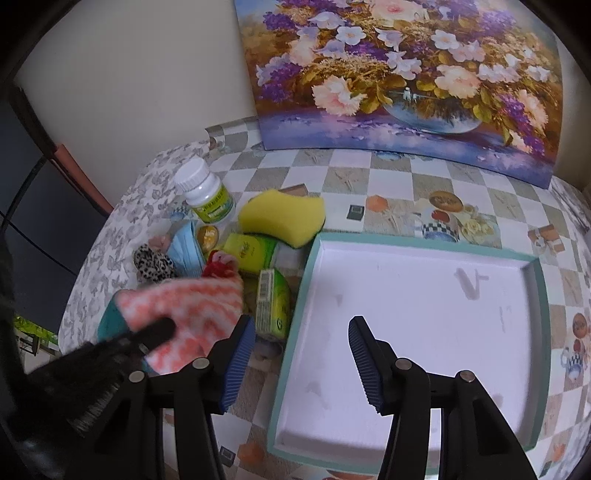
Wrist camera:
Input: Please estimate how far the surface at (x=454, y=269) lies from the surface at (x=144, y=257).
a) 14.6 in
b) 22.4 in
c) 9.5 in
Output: a
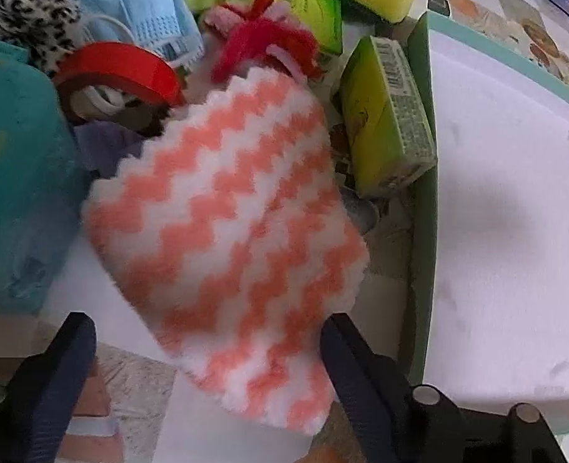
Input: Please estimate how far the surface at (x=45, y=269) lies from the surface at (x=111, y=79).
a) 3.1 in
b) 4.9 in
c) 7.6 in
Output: a
